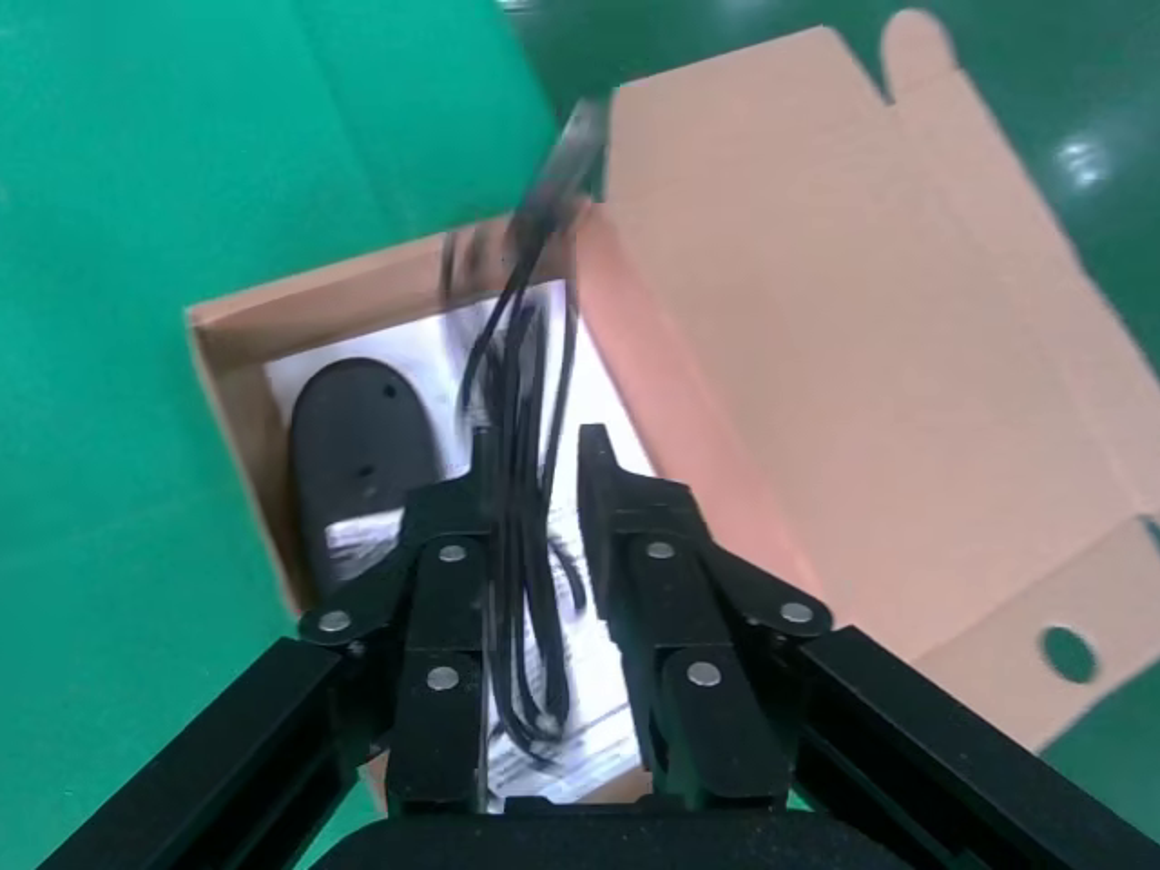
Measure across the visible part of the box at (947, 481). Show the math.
Actual size ≈ 33.5 cm
Edge pixels: (683, 68), (1090, 705)
Apparent size = √((1090 − 683)² + (705 − 68)²) = 756 px
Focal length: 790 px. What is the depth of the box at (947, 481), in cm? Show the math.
Distance from the camera = focal length × actual size ÷ apparent size = 790 × 33.5 ÷ 756 = 35.0 cm
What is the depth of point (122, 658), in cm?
28.6
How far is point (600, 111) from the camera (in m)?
0.36
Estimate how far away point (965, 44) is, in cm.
46.4
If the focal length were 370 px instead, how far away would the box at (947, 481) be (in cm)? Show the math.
Distance from the camera = focal length × actual size ÷ apparent size = 370 × 33.5 ÷ 756 = 16.4 cm
